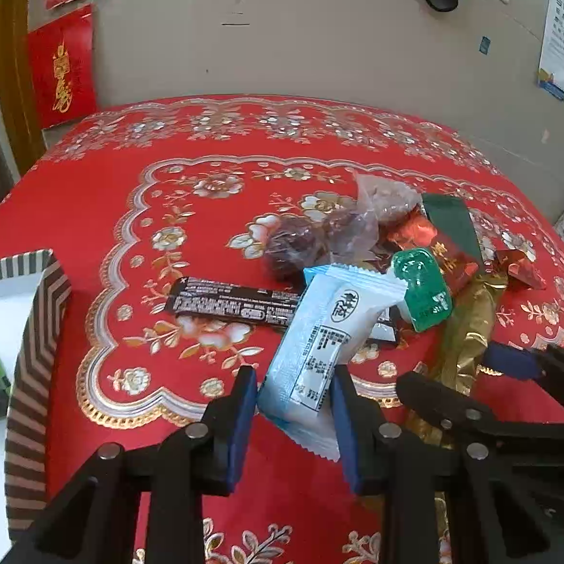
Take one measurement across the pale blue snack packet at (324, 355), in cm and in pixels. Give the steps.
True span ≈ 7.8 cm
Edges: (291, 438), (360, 268)
Span in the image = √((360 − 291)² + (438 − 268)²) = 183 px
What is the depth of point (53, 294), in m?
0.14
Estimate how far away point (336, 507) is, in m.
0.12
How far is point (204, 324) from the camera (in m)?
0.17
